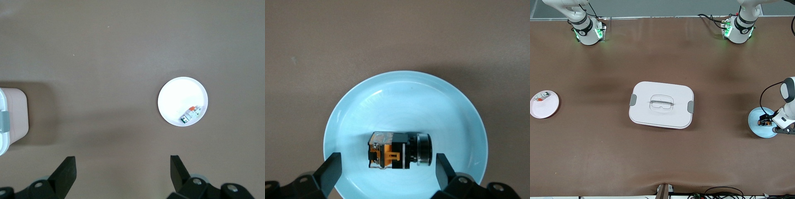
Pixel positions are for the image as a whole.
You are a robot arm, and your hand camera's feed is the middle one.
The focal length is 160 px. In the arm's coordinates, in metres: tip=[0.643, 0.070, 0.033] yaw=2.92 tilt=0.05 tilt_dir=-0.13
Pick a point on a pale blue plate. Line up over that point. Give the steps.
Pale blue plate: at (360, 107)
Spot straight below the gripper: (388, 161)
Error right in the picture ≈ -0.034 m
Error up in the picture ≈ 0.053 m
Picture right, in the arm's axes = (cos(yaw), sin(yaw)) = (cos(2.92), sin(2.92)) = (-0.976, 0.220)
Picture up, in the arm's axes = (-sin(yaw), cos(yaw)) = (-0.220, -0.976)
Move = error right × picture right + error up × picture up = -0.034 × (-0.976, 0.220) + 0.053 × (-0.220, -0.976) = (0.022, -0.059) m
Goal = tip + move = (0.643, 0.070) + (0.022, -0.059) = (0.665, 0.011) m
Distance to move = √(0.022² + (-0.059)²) = 0.063 m
Lined up to begin with (within 0.02 m)? 0.063 ≥ 0.02, so no
